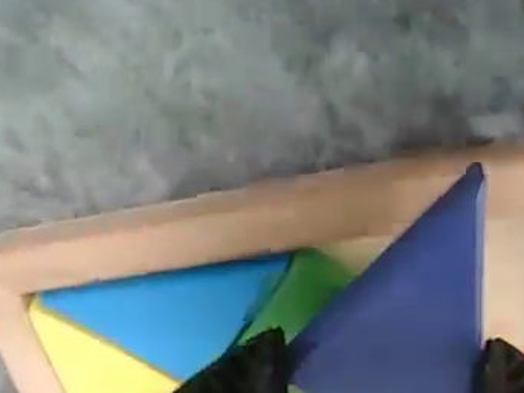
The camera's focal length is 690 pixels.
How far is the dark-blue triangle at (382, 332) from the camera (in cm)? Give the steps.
Physical size ≈ 3.1 cm
Edges: (303, 330), (480, 335)
Apparent size = sqrt((480 - 303)^2 + (335 - 330)^2) = 177 px
Distance = focal length * physical size / apparent size = 690 * 3.1 / 177 = 12.1 cm
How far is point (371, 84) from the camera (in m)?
0.130
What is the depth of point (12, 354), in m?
0.147
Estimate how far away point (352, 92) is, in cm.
13.0
